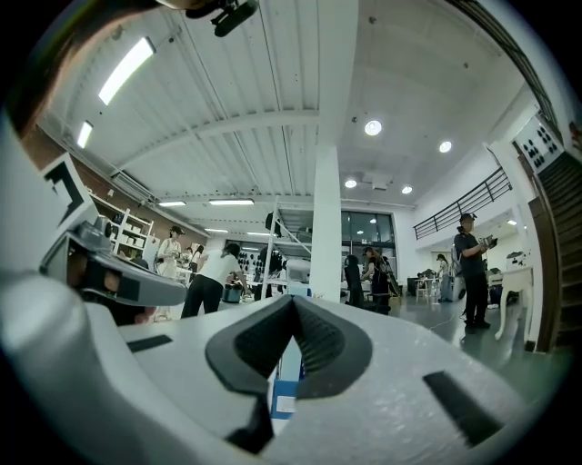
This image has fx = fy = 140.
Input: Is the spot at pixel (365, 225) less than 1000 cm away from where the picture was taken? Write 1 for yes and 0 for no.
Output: 1
